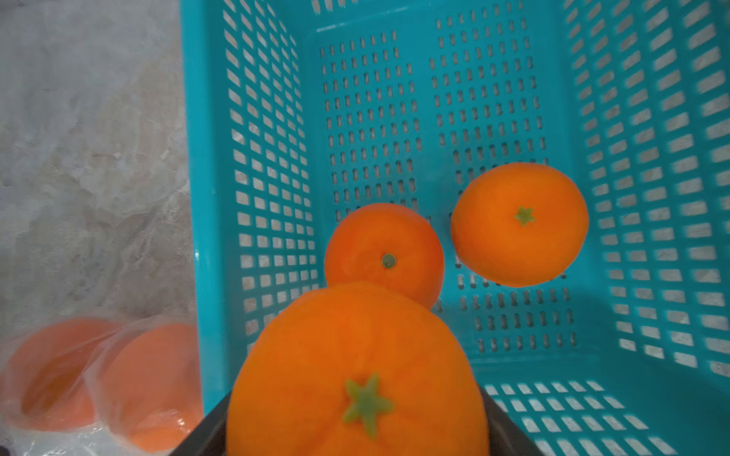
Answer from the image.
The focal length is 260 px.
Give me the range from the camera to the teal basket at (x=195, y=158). 0.122 m.
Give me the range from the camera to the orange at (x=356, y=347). 0.067 m.
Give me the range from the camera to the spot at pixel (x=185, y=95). 0.126 m.
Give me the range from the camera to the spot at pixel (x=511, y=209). 0.141 m.
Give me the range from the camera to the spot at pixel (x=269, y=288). 0.151 m.
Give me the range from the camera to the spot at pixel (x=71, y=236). 0.271 m.
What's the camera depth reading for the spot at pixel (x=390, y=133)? 0.214 m.
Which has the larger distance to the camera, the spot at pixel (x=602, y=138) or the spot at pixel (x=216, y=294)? The spot at pixel (x=602, y=138).
